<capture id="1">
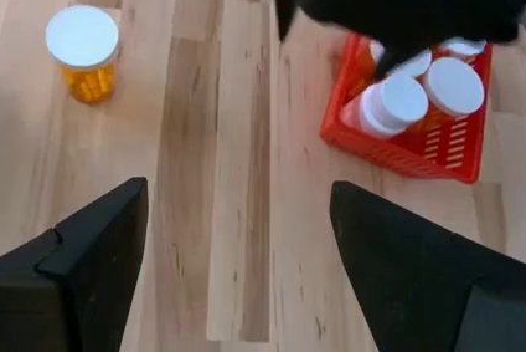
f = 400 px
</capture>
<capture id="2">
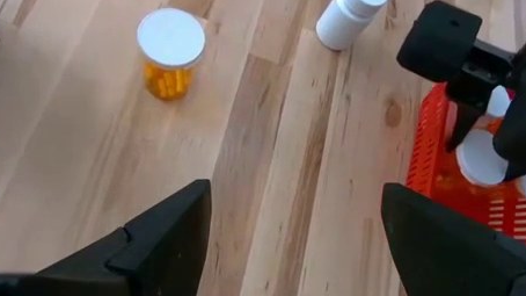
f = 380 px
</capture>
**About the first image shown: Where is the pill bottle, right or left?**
right

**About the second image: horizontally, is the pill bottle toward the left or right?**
left

